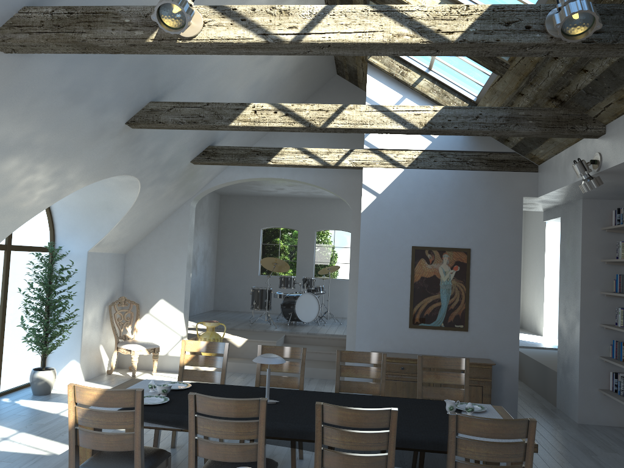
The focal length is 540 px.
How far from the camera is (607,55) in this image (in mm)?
3176

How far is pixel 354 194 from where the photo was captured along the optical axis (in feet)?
27.4

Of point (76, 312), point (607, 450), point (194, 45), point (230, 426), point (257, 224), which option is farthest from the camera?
point (257, 224)

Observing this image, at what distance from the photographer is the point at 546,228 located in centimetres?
1143

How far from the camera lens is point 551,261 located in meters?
11.4

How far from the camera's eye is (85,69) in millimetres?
4310

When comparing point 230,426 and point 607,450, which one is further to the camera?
point 607,450

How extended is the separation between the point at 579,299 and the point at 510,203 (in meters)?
1.46

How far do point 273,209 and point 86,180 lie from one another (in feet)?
26.4

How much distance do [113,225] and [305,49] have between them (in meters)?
5.04

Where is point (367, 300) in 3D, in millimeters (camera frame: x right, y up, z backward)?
(719, -853, -6973)

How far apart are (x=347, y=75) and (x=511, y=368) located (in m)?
4.79

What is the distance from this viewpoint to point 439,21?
313 centimetres

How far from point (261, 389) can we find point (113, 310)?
472 centimetres

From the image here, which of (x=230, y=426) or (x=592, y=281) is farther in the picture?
(x=592, y=281)

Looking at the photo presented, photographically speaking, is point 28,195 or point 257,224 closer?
point 28,195

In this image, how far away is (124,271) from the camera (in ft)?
28.4

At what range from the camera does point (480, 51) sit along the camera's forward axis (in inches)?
126

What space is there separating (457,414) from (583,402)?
4549 millimetres

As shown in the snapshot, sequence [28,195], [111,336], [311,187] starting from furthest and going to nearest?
[311,187]
[111,336]
[28,195]

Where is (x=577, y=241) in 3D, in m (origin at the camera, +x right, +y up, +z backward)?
(3.37, -0.10, -6.85)

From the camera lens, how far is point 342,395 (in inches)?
172

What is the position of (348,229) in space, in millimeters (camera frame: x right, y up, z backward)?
(905, 114, -13492)
